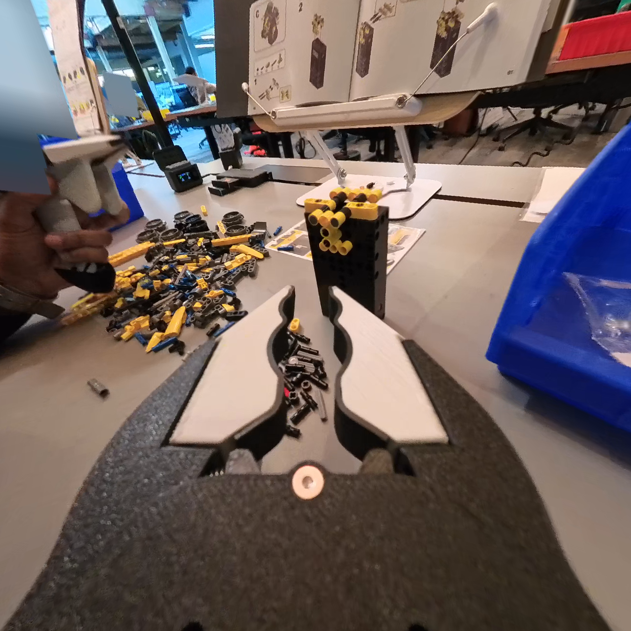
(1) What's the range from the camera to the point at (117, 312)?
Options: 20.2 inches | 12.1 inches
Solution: 12.1 inches
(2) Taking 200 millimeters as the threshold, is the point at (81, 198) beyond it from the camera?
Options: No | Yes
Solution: Yes
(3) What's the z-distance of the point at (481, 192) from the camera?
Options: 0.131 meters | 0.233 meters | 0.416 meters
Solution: 0.416 meters
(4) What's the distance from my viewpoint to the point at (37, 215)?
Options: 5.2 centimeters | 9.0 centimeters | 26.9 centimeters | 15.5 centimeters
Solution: 26.9 centimeters
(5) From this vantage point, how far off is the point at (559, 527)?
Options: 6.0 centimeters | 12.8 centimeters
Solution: 12.8 centimeters
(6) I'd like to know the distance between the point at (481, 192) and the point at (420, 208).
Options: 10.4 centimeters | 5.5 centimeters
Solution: 10.4 centimeters
